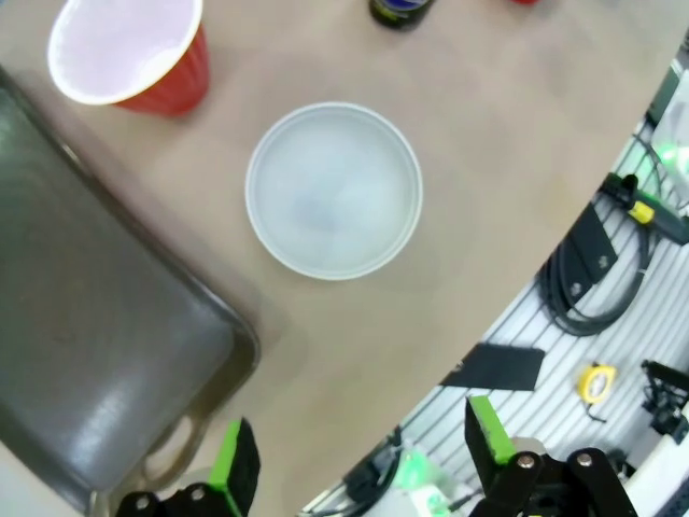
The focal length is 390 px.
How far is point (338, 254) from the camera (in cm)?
29.3
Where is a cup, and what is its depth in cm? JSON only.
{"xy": [132, 54], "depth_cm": 24.7}
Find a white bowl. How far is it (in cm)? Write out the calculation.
Position in the image: (336, 189)
Edge pixels: (334, 102), (334, 279)
Span in the image = 279 - 102 = 177 px
Physical span ≈ 12.4 cm
Distance from the camera = focal length × physical span / span in the image = 390 × 12.4 / 177 = 27.3 cm
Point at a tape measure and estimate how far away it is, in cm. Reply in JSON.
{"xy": [594, 387], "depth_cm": 48.8}
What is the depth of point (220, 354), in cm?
29.0
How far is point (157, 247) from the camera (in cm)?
26.5
